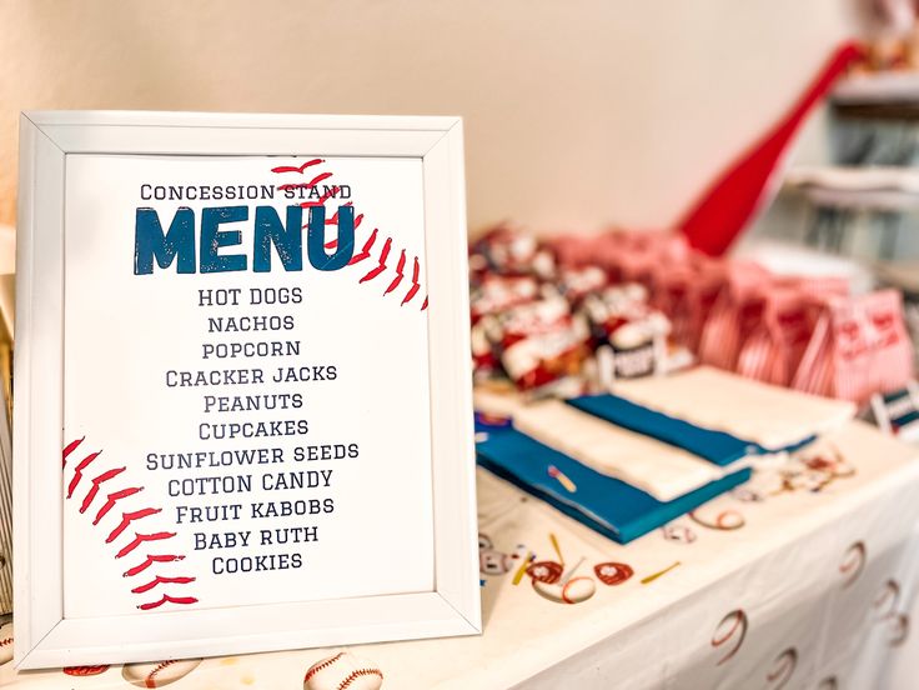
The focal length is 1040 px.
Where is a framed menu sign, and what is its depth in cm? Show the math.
Position in the image: (239, 386)
Edge pixels: (231, 653), (250, 116)
Span in the image = √((250 - 231)² + (653 - 116)²) = 537 px
Real span ≈ 31.9 cm
Distance = focal length × real span / span in the image = 1040 × 31.9 / 537 = 61.8 cm
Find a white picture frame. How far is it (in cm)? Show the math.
Position in the image: (48, 393)
Edge pixels: (224, 651), (239, 115)
Span in the image = √((239 - 224)² + (651 - 115)²) = 536 px
Real span ≈ 31.5 cm
Distance = focal length × real span / span in the image = 1040 × 31.5 / 536 = 61.1 cm
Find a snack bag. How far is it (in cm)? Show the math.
Position in the image: (541, 344)
Edge pixels: (492, 340), (587, 344)
Span in the image = √((587 - 492)² + (344 - 340)²) = 95 px
Real span ≈ 8.5 cm
Distance = focal length × real span / span in the image = 1040 × 8.5 / 95 = 93.1 cm
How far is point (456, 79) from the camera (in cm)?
97.7
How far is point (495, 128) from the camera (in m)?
1.028
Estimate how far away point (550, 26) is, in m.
1.019
